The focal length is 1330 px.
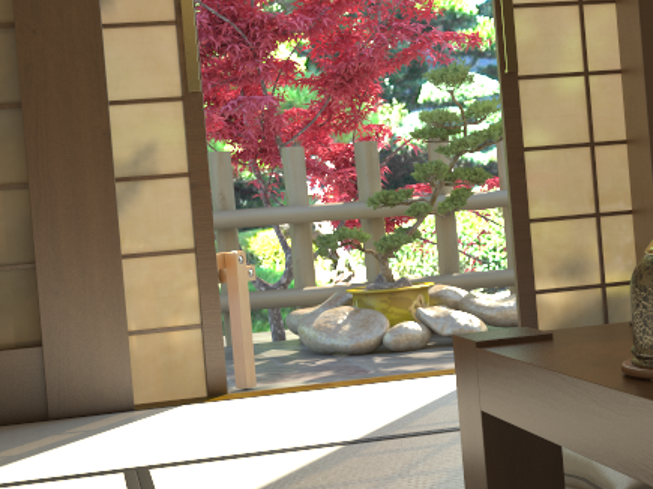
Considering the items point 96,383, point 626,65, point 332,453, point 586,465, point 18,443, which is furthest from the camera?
point 626,65

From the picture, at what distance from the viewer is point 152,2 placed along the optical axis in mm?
4361

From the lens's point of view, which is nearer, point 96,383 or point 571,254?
point 96,383

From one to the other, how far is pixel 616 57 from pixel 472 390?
2.80 metres

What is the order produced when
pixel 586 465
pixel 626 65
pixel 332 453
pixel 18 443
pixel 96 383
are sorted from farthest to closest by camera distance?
pixel 626 65, pixel 96 383, pixel 18 443, pixel 332 453, pixel 586 465

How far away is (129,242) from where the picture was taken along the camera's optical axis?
436 centimetres

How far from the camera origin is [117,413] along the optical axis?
4.11 m

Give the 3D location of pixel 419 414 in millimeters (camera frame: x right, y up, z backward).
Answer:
(251, -458, -3583)

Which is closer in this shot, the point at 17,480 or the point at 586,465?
the point at 586,465

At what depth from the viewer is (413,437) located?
325 cm

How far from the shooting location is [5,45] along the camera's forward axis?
4166 mm

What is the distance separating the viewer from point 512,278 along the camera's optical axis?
7.19m

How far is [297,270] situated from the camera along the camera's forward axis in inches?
279

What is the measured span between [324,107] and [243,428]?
424 centimetres

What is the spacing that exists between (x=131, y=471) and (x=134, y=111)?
1.56m

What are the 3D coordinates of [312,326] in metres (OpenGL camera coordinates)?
(-0.06, -0.38, -6.26)

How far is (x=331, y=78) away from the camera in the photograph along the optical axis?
25.5ft

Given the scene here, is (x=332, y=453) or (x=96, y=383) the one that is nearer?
(x=332, y=453)

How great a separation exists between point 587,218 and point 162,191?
4.86 feet

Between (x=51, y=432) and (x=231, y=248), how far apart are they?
3.21 m

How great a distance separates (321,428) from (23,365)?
112 centimetres

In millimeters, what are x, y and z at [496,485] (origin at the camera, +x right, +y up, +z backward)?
(268, -380, -2097)

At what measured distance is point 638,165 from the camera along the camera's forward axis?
4576mm
